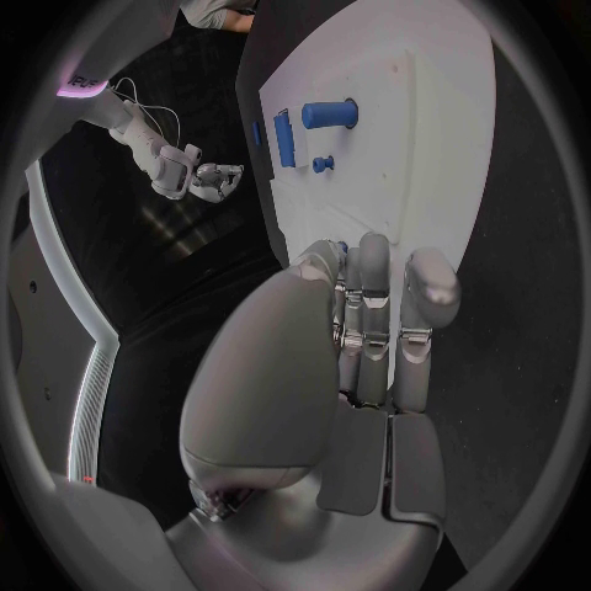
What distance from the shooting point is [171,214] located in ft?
2.821

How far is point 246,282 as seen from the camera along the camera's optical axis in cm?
110.0

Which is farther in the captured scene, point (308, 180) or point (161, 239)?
point (161, 239)

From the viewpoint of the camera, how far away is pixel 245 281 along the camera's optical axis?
1.109 m

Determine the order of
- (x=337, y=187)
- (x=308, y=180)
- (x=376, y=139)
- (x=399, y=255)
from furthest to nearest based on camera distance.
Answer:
1. (x=308, y=180)
2. (x=337, y=187)
3. (x=399, y=255)
4. (x=376, y=139)

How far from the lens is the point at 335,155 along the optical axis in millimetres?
138

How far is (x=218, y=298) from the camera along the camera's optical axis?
3.469 ft

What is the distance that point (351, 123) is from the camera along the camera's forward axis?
0.098 m

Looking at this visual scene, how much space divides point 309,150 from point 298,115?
0.039 meters

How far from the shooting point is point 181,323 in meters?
0.979

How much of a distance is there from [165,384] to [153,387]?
0.371ft

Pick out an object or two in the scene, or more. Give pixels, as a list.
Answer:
- board (432,161)

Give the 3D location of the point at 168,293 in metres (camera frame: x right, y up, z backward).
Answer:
(-1.073, 0.018, -1.150)

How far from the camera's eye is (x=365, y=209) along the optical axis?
0.433 feet

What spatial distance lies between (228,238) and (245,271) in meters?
0.232

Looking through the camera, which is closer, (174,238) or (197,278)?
(174,238)

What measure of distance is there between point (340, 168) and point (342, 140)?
0.073 feet

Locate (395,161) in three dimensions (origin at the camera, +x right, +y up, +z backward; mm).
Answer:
(66, 72, -86)
